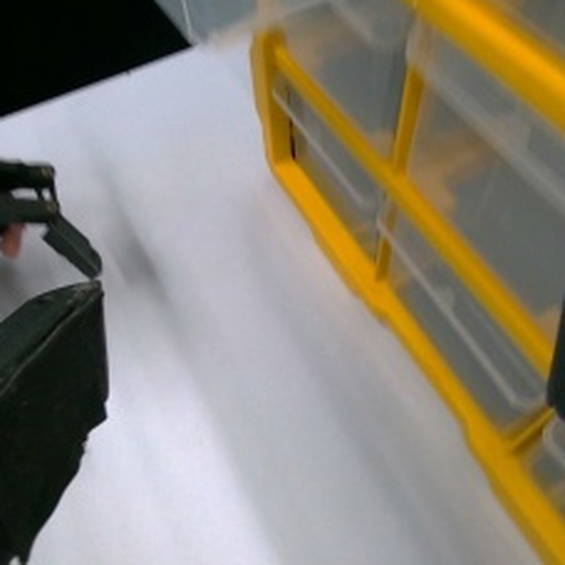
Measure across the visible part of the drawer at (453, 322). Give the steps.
Real size: about 11.0 cm
Edge pixels: (391, 248), (529, 414)
Size in pixels = sqrt((529 - 391)^2 + (414 - 248)^2) = 216 px
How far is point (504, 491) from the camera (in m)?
0.274
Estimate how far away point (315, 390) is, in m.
0.329
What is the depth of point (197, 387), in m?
0.334
